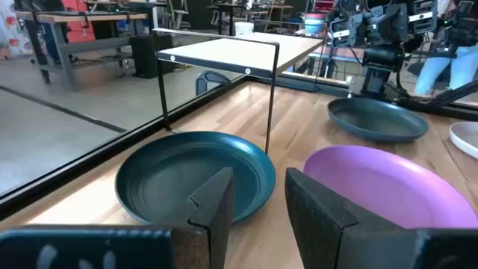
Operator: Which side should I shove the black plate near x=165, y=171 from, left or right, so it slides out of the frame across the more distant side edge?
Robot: left
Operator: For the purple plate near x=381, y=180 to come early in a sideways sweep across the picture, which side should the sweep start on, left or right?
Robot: right
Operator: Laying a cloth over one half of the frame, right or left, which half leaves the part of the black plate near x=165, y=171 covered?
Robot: left
